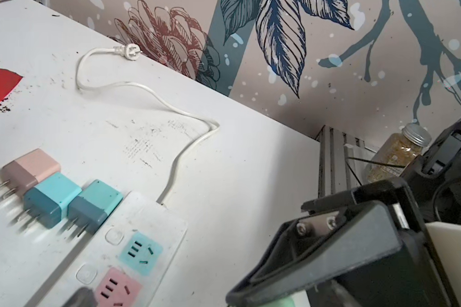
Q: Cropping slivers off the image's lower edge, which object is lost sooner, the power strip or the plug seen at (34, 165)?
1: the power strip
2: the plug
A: 1
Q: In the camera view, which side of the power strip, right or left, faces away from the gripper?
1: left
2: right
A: 1
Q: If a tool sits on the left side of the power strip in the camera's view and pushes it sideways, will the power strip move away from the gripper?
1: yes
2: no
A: 2
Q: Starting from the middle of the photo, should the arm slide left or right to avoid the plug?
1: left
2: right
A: 2
